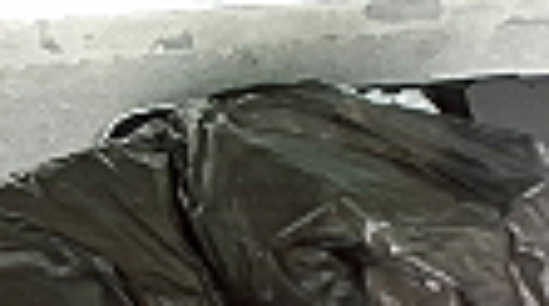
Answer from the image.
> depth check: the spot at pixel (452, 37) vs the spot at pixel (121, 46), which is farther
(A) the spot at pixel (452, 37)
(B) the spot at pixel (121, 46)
A
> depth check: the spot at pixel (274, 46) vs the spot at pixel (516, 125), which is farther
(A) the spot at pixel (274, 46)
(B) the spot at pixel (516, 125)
A
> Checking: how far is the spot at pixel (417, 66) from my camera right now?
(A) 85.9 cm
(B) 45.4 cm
A
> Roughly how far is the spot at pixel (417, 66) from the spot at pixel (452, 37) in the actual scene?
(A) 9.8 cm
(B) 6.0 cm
A
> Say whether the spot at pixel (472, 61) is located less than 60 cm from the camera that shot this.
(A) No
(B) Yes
A
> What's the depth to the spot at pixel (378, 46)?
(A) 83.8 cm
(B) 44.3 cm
A
